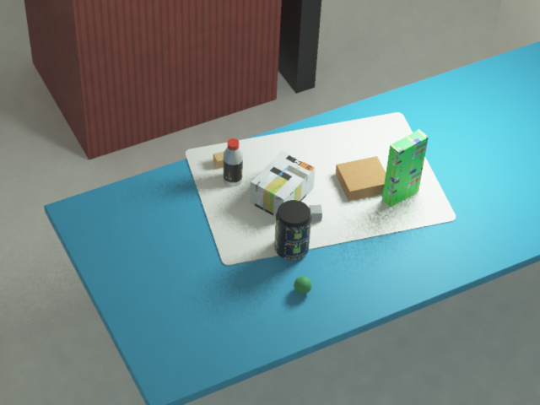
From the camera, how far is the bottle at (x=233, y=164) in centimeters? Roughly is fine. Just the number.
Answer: 312
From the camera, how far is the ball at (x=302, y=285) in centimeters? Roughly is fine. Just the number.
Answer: 293
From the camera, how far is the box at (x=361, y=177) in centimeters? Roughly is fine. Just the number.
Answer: 317
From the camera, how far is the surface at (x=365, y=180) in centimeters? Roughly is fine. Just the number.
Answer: 316
